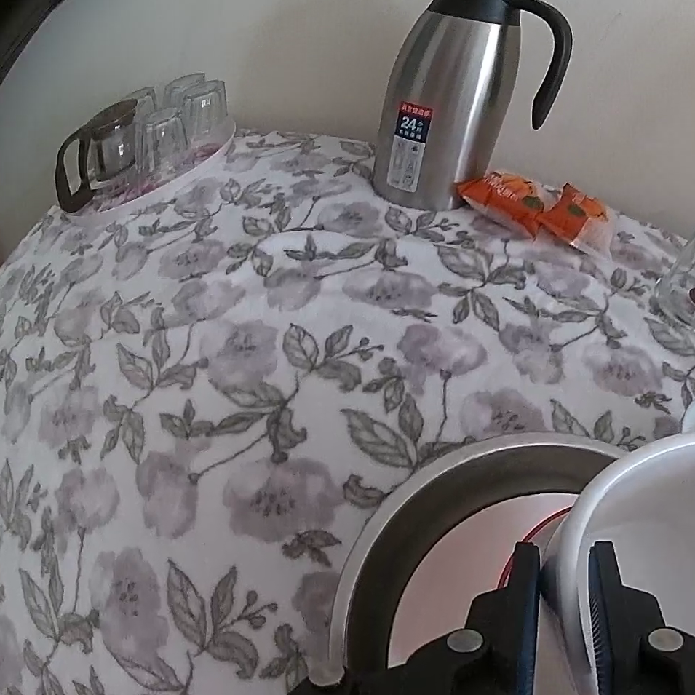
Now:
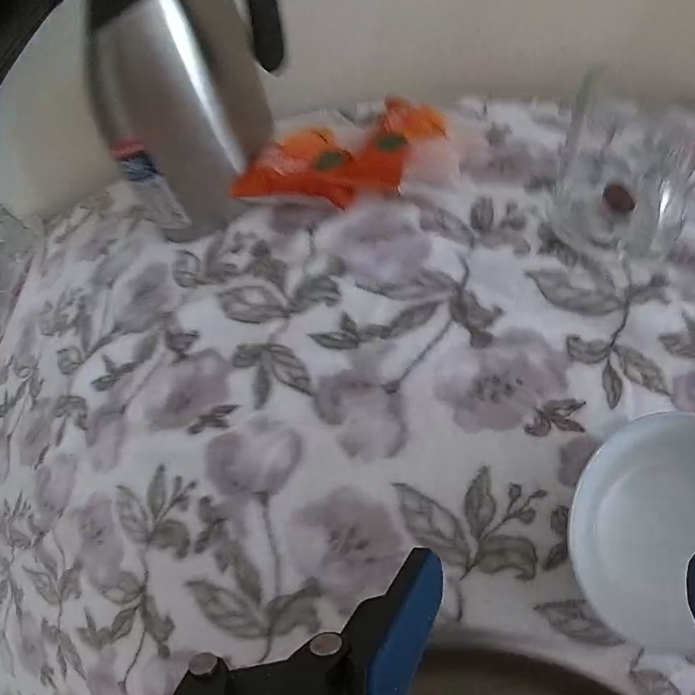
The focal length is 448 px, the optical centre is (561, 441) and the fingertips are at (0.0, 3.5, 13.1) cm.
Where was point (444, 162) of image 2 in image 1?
[603, 238]
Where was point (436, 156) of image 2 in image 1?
[600, 232]
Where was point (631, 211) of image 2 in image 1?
out of view
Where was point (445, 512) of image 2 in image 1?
[581, 427]
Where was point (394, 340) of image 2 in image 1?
[560, 323]
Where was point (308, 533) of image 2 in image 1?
[478, 408]
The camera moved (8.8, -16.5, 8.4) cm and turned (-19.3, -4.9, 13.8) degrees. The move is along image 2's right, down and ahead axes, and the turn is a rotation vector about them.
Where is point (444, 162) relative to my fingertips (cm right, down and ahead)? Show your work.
Same point in image 1: (603, 238)
Lens distortion: too large to triangulate
Estimated depth ≈ 25.1 cm
Right of the camera ≈ -7.9 cm
Down from the camera ≈ -18.7 cm
From the fingertips = (right, down, depth) − fingertips = (-7.9, -18.7, 25.1) − (0.0, 3.5, 13.1) = (-7.9, -22.2, 12.0) cm
If I closed now, would that point be between the fingertips? no
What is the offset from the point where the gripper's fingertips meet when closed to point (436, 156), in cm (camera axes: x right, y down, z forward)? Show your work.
Same point in image 1: (600, 232)
Lens distortion: too large to triangulate
Estimated depth ≈ 24.7 cm
Right of the camera ≈ -8.4 cm
Down from the camera ≈ -19.0 cm
From the fingertips = (right, down, depth) − fingertips = (-8.4, -19.0, 24.7) − (0.0, 3.5, 13.1) = (-8.4, -22.5, 11.6) cm
If I closed now, would that point be between the fingertips? no
